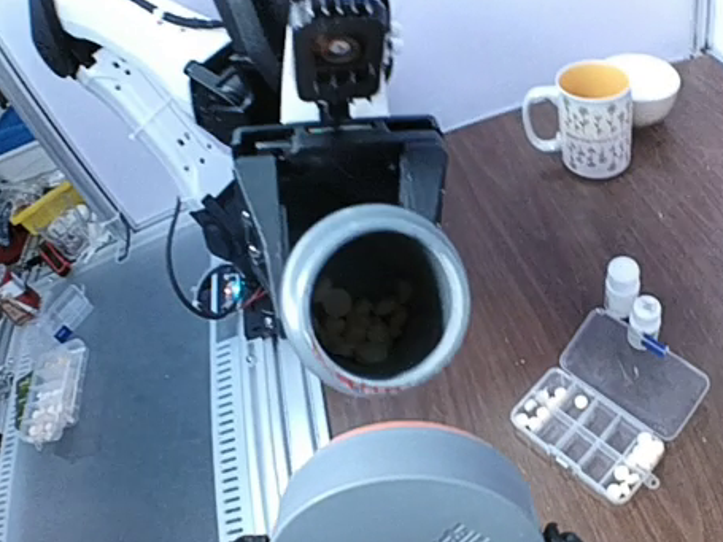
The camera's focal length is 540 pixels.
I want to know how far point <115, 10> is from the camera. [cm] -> 37.9 cm from the camera.
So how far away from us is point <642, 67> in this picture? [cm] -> Looks like 62.3 cm.
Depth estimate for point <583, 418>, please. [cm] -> I'd estimate 42.6 cm.
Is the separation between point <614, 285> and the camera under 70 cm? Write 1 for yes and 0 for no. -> 1
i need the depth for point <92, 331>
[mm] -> About 711 mm.
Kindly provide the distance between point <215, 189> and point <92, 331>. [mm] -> Around 337 mm, point to point.
